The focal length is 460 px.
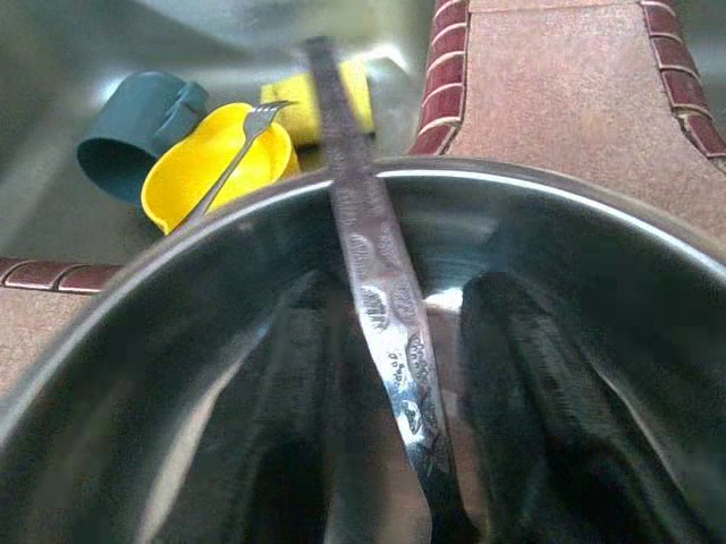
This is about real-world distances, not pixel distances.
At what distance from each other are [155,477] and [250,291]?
0.050m

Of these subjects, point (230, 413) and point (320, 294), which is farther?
point (320, 294)

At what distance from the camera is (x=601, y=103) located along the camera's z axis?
0.488ft

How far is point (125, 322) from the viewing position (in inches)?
4.11

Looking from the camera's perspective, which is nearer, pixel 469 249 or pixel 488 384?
pixel 488 384

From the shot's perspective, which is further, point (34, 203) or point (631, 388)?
point (34, 203)

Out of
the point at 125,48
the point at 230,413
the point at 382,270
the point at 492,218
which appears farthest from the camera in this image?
the point at 125,48

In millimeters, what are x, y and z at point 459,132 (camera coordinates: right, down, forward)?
(33, -45, 152)

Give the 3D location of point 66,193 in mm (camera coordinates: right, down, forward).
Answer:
(-262, -64, 401)

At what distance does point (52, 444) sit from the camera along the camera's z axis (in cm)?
9.4

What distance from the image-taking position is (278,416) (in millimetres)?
61

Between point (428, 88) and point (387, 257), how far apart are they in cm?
11.1

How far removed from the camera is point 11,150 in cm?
40.0

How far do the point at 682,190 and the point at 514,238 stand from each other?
2.21 inches

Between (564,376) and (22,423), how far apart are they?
101 millimetres

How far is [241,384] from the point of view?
67 mm

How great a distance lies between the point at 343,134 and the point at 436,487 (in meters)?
0.081

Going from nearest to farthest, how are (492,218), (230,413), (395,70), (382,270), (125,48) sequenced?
(230,413)
(382,270)
(492,218)
(395,70)
(125,48)

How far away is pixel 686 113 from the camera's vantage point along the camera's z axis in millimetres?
141

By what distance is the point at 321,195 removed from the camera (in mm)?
107

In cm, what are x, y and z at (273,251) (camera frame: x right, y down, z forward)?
(-2.2, -0.4, 11.6)

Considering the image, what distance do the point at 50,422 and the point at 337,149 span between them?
0.086m

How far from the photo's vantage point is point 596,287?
10.1 centimetres
